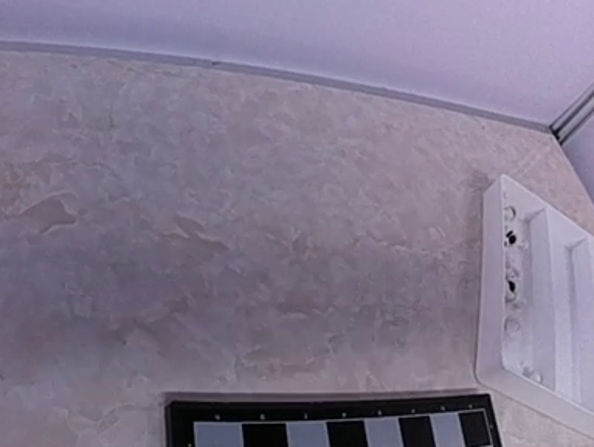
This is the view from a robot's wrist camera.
The distance from the camera to the point at x=64, y=123 is 17.2 in.
The distance from the camera to the point at x=214, y=272 is 16.5 in.
The Euclidean distance from the point at x=20, y=134 to the point at x=563, y=253 measures 25.0 in.
The distance from the camera to the point at x=531, y=342 comes out to 21.0 in.
